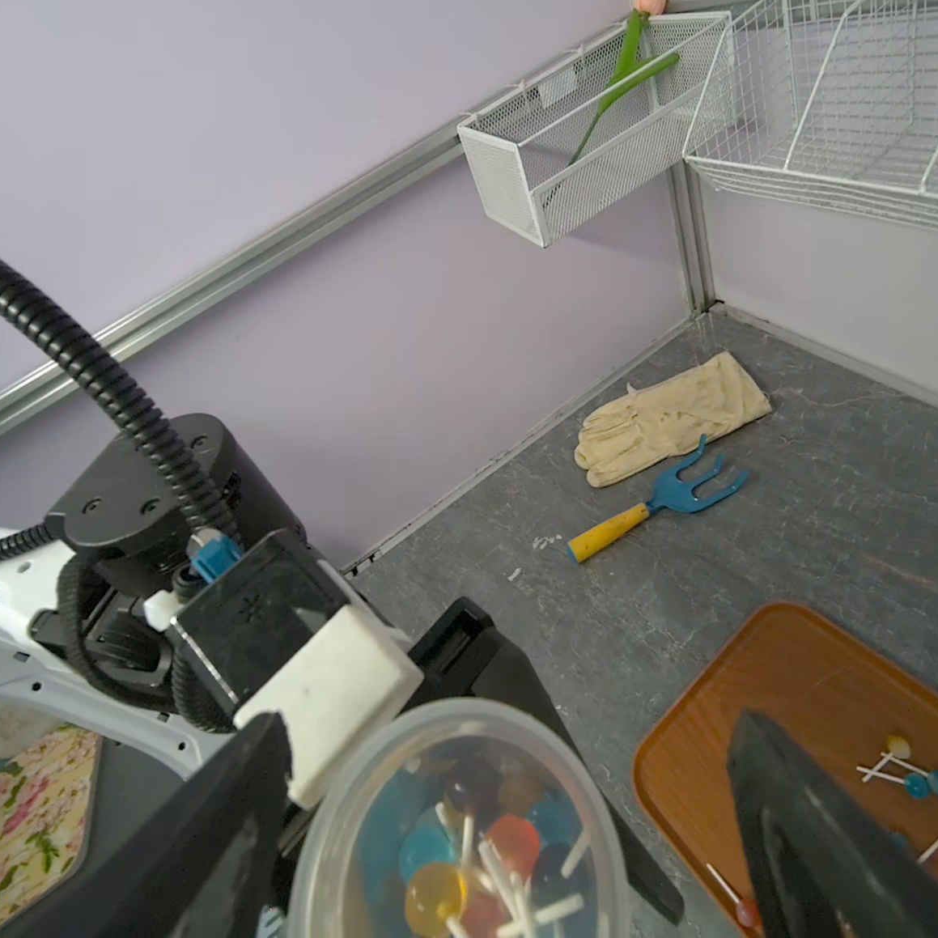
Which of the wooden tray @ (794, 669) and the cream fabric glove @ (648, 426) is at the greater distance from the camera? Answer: the cream fabric glove
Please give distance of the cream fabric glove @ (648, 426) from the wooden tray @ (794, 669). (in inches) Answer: 12.8 inches
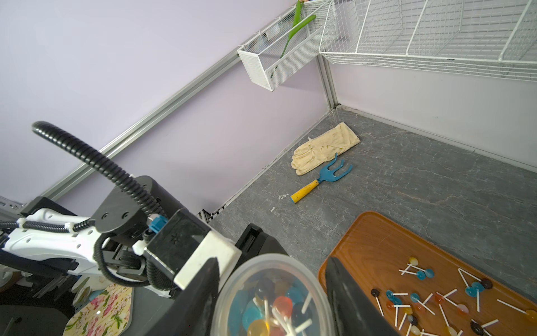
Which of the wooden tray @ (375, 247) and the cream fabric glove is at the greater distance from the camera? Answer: the cream fabric glove
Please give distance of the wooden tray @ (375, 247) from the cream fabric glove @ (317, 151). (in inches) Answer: 13.8 inches
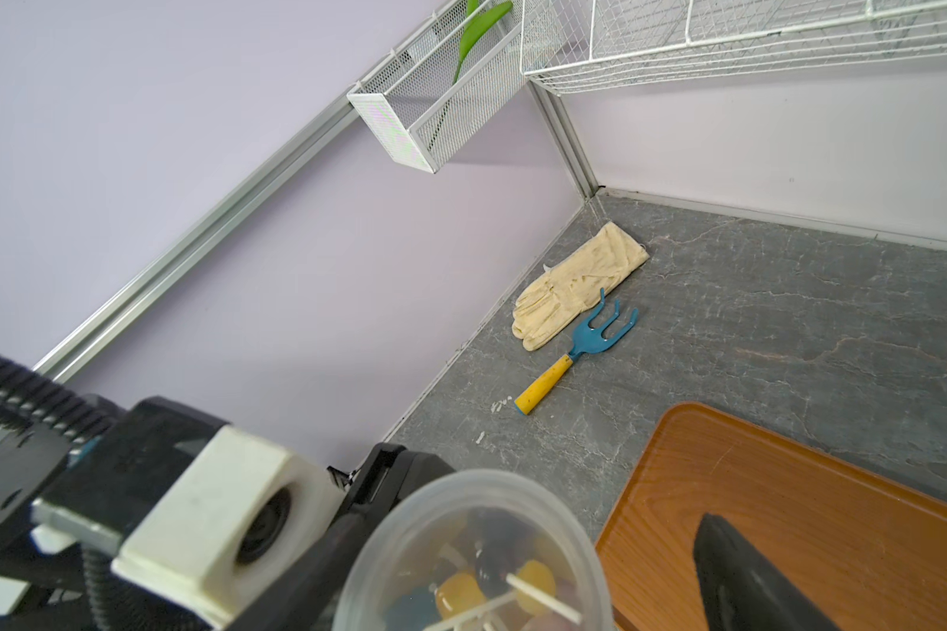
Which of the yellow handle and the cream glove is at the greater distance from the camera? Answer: the cream glove
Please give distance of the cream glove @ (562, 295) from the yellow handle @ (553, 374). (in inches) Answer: 5.7 inches
